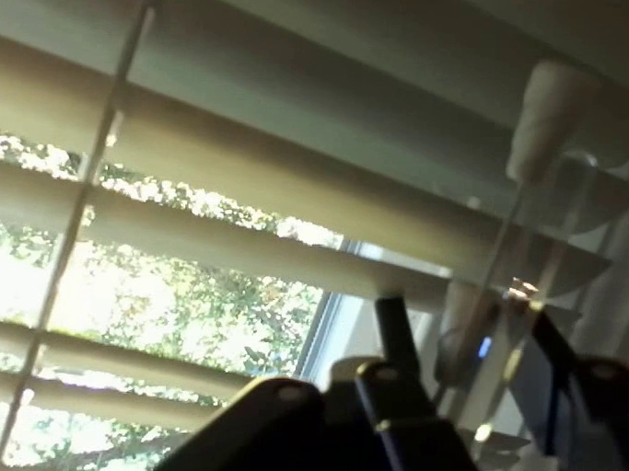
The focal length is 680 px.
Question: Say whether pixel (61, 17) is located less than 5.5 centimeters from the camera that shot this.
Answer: No.

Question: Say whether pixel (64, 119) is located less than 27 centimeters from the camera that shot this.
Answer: Yes.

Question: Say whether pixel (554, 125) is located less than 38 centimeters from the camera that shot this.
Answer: Yes.

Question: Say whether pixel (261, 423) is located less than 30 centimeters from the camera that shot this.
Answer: Yes.

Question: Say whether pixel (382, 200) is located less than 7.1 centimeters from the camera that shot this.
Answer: No.

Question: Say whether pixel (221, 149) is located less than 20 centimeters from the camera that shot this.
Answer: Yes.

